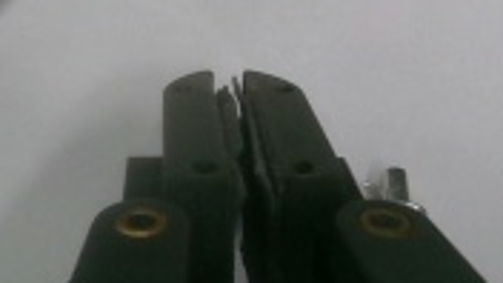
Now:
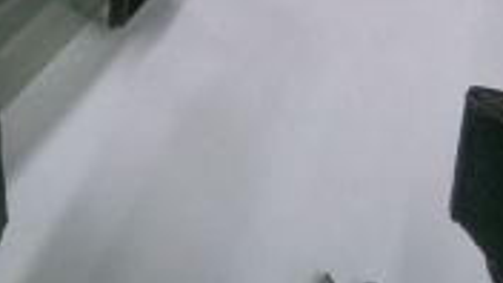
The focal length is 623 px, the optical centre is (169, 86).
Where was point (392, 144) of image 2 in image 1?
[430, 5]
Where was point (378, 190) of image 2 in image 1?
[410, 59]
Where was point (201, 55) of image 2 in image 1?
out of view
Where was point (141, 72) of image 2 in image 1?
out of view
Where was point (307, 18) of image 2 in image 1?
out of view
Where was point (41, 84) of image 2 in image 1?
out of view
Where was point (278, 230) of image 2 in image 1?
hidden
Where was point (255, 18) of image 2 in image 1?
out of view
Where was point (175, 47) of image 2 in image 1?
out of view
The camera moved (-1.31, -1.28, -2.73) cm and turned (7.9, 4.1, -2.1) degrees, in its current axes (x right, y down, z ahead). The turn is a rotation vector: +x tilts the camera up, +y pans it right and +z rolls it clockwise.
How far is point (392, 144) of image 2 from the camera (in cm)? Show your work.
In image 1: (430, 5)
Lens distortion: small
Without the rotation = (430, 5) rotated by (-7.9, -4.1, 2.1) degrees = (378, 101)
Shift in y = 101 - 144 = -43 px
Pixels from centre = 101 - 86 = 15 px
Depth = (focal length · move down - pixels from centre · move ahead) / shift = (623 · (-1.28) - 15 · (-2.73)) / (-43) = (-797.44 - (-40.95)) / (-43) = -756.49 / (-43) = 17.6 cm
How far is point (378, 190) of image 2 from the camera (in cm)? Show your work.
In image 1: (410, 59)
Lens distortion: small
Without the rotation = (410, 59) rotated by (-7.9, -4.1, 2.1) degrees = (360, 153)
Shift in y = 153 - 190 = -37 px
Pixels from centre = 153 - 86 = 67 px
Depth = (focal length · move down - pixels from centre · move ahead) / shift = (623 · (-1.28) - 67 · (-2.73)) / (-37) = (-797.44 - (-182.91)) / (-37) = -614.53 / (-37) = 16.6 cm
